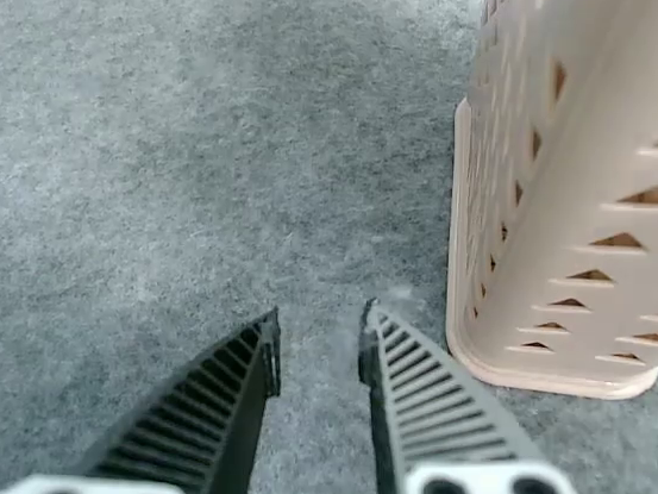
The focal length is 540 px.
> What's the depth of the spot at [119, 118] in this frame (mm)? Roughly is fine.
268
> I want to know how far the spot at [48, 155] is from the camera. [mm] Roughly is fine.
258
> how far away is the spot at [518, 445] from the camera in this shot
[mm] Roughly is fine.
85
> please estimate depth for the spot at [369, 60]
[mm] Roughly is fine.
280
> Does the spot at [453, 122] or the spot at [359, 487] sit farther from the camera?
spot at [453, 122]
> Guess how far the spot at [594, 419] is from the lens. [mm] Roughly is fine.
183
